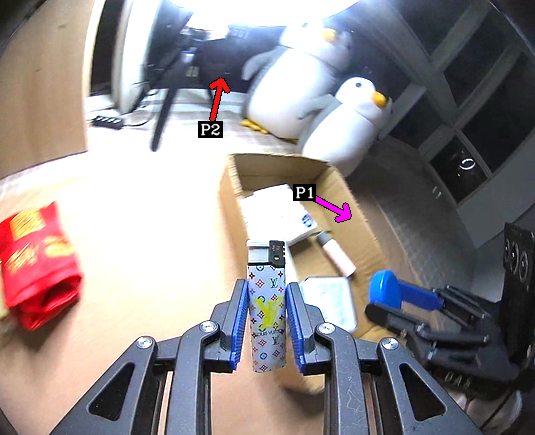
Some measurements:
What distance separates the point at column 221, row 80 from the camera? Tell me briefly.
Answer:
15.8 inches.
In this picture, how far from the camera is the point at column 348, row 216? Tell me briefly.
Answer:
Somewhere near 12.1 inches.
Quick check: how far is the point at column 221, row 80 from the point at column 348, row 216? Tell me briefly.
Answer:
15.5 inches or so.
